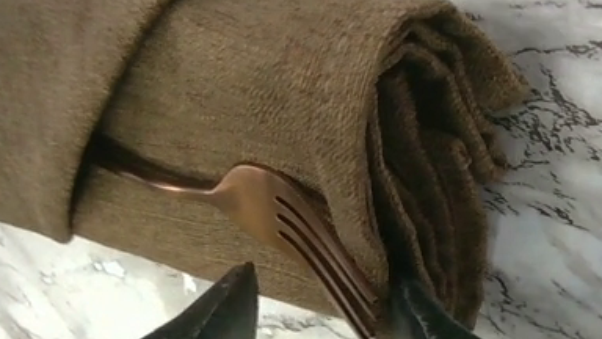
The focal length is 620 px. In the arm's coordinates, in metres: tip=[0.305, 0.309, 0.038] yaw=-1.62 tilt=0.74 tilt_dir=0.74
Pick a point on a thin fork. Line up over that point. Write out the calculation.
Thin fork: at (262, 200)
Spot straight below the gripper: (320, 285)
Offset right in the image ≈ -0.016 m
Offset up in the image ≈ 0.020 m
Image right, in the arm's axes = (cos(yaw), sin(yaw)) = (cos(-1.62), sin(-1.62)) = (-0.049, -0.999)
Image up, in the arm's axes = (-sin(yaw), cos(yaw)) = (0.999, -0.049)
Move = offset right · image right + offset up · image up = -0.016 · (-0.049, -0.999) + 0.020 · (0.999, -0.049) = (0.021, 0.015) m
New position = tip + move = (0.305, 0.309) + (0.021, 0.015) = (0.326, 0.324) m
Distance to move = √(0.021² + 0.015²) = 0.026 m
Lined up before the move (within 0.02 m)? 0.026 ≥ 0.02, so no
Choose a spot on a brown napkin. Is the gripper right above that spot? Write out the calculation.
Brown napkin: at (220, 60)
Spot straight below the gripper: (320, 285)
Offset right in the image ≈ -0.017 m
Offset up in the image ≈ 0.054 m
Image right, in the arm's axes = (cos(yaw), sin(yaw)) = (cos(-1.62), sin(-1.62)) = (-0.049, -0.999)
Image up, in the arm's axes = (-sin(yaw), cos(yaw)) = (0.999, -0.049)
Move = offset right · image right + offset up · image up = -0.017 · (-0.049, -0.999) + 0.054 · (0.999, -0.049) = (0.055, 0.014) m
New position = tip + move = (0.305, 0.309) + (0.055, 0.014) = (0.360, 0.323) m
Distance to move = √(0.055² + 0.014²) = 0.057 m
Lined up (within 0.02 m)? 0.057 ≥ 0.02, so no
